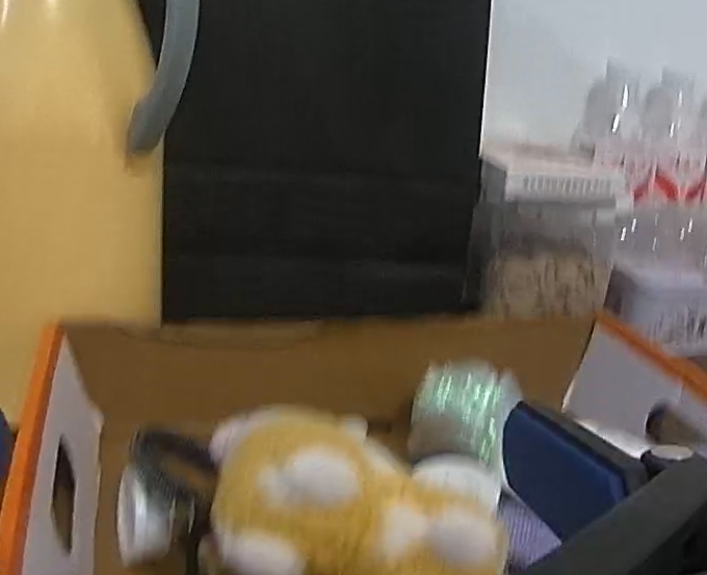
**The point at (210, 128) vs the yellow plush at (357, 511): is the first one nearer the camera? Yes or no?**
No

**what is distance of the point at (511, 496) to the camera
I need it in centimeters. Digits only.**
32.1

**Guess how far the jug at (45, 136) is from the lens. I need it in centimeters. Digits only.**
36.5

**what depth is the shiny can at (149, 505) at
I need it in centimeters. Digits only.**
30.1

